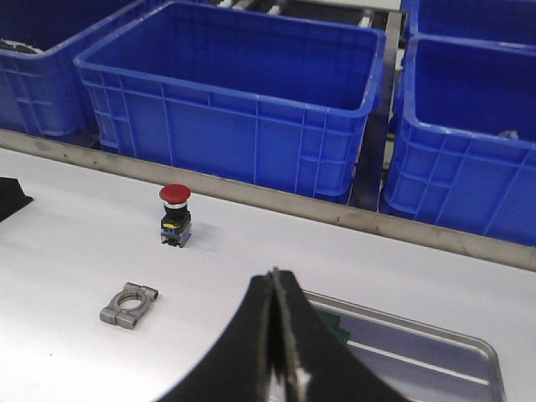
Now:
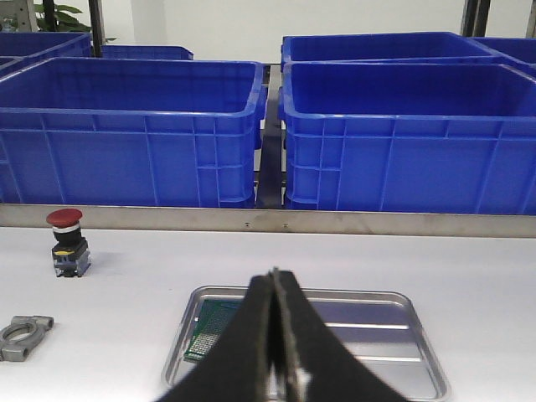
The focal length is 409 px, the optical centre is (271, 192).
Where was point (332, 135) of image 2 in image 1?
[452, 151]
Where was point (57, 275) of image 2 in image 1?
[162, 241]
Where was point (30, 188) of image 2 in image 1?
[144, 145]
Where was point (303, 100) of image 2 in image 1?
[424, 83]
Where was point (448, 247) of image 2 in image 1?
out of view
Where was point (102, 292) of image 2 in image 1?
[199, 266]
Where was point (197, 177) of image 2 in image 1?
[298, 165]
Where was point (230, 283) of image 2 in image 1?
[314, 283]
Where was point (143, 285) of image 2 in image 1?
[235, 266]
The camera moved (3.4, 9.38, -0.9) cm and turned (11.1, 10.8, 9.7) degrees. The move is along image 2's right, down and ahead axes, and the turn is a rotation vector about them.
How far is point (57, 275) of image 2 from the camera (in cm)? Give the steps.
Same point in image 1: (162, 241)
Lens distortion: small
Corrected for the turn = (162, 241) rotated by (-11.1, -10.8, -9.7) degrees = (85, 358)
Parallax in y = 358 − 275 = 83 px
Pixels from centre = 358 − 192 = 166 px
Depth = (focal length × move down − pixels from centre × move ahead) ÷ parallax = (409 × 9.38 − 166 × (-0.9)) ÷ 83 = (3836.42 − (-149.4)) ÷ 83 = 3985.82 ÷ 83 = 48.0 cm
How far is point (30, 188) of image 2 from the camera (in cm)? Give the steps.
Same point in image 1: (144, 145)
Lens distortion: small
Corrected for the turn = (144, 145) rotated by (-11.1, -10.8, -9.7) degrees = (53, 255)
Parallax in y = 255 − 188 = 67 px
Pixels from centre = 255 − 192 = 63 px
Depth = (focal length × move down − pixels from centre × move ahead) ÷ parallax = (409 × 9.38 − 63 × (-0.9)) ÷ 67 = (3836.42 − (-56.7)) ÷ 67 = 3893.12 ÷ 67 = 58.1 cm
